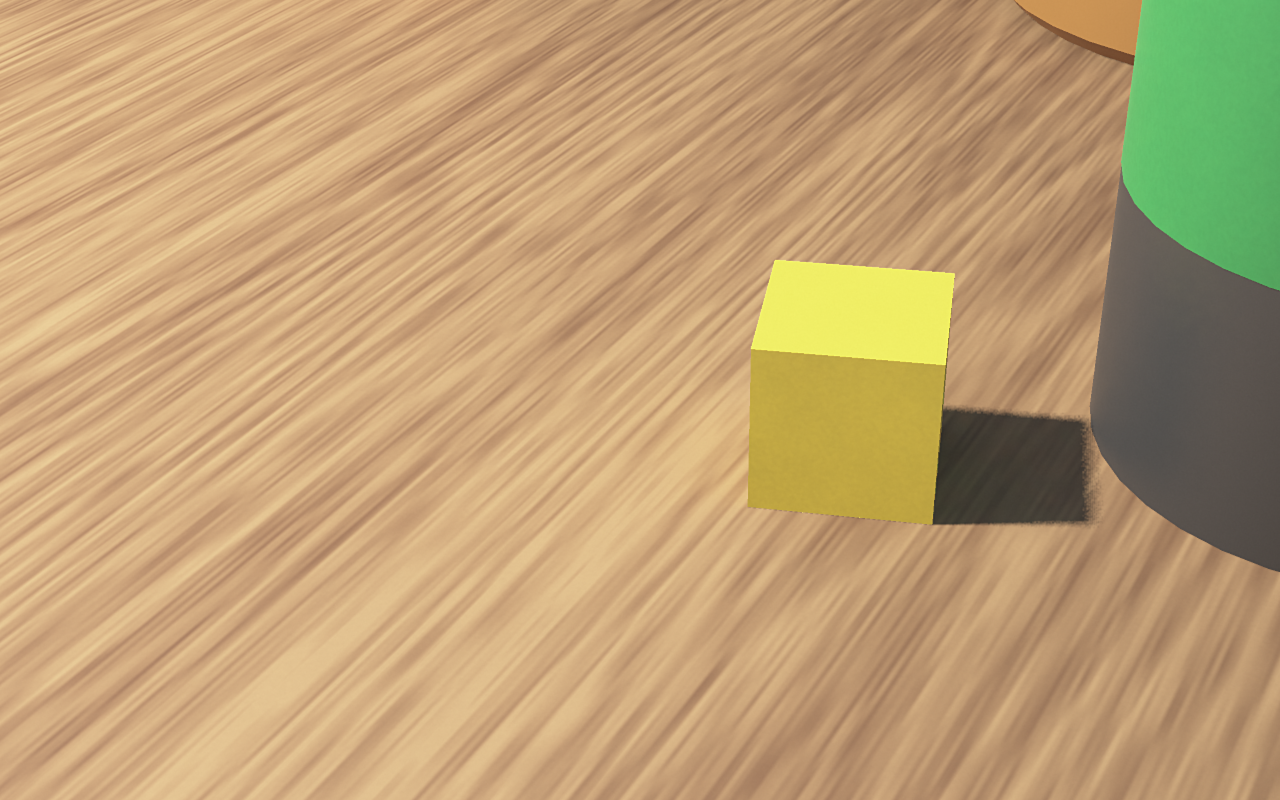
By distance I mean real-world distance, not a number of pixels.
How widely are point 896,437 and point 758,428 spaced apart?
1.9cm

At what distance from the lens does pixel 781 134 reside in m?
0.374

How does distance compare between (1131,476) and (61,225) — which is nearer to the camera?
(1131,476)

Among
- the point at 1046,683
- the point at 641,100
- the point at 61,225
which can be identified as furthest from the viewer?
the point at 641,100

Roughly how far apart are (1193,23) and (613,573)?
101mm

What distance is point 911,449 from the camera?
257 millimetres

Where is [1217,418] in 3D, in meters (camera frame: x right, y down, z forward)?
(0.075, 0.002, 0.250)

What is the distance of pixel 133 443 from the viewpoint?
283mm

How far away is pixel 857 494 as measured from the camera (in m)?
0.263

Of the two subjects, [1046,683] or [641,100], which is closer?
[1046,683]

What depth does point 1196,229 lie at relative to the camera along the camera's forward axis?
0.243 metres

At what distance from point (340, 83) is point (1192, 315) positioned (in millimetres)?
208

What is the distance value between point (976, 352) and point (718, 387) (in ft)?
0.138

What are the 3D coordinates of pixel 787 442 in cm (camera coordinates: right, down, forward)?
(2.0, 0.6, 26.1)

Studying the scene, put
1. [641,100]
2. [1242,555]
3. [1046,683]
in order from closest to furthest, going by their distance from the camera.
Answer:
[1046,683]
[1242,555]
[641,100]

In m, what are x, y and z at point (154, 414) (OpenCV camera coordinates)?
(-0.073, 0.002, 0.290)

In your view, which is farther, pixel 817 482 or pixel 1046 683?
pixel 817 482

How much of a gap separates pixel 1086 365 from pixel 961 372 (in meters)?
0.020

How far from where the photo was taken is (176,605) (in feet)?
0.821

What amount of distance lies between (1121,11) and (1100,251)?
3.34 inches

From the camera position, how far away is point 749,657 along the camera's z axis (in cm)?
24.0

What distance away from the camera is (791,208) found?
346 millimetres

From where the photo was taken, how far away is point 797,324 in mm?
259
